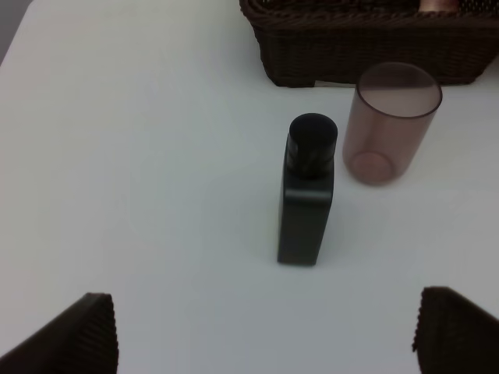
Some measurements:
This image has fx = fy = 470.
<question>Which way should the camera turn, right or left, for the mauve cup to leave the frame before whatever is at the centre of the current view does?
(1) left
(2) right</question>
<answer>1</answer>
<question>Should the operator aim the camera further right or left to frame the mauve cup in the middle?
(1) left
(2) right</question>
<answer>2</answer>
